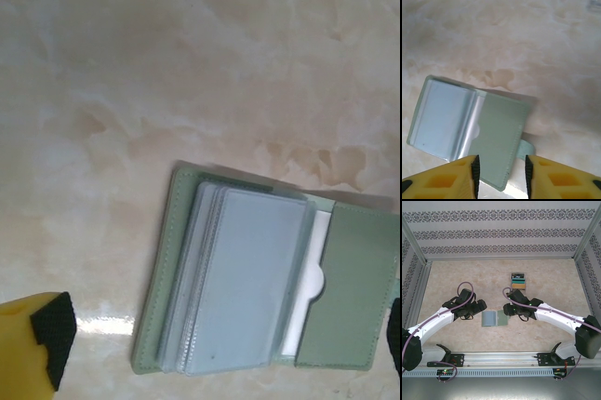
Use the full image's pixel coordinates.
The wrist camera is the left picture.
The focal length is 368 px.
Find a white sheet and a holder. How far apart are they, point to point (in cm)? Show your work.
White sheet: at (316, 270), depth ≈ 22.0 cm
Holder: at (351, 293), depth ≈ 23.9 cm
Offset in the image plane ≈ 3.4 cm
Depth offset = 23.9 − 22.0 = 1.9 cm
Straight-line distance = √(offset in the image plane² + depth offset²) = √(3.4² + 1.9²) = 3.9 cm
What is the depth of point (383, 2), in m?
0.224
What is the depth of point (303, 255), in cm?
21.3
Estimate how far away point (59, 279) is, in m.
0.161
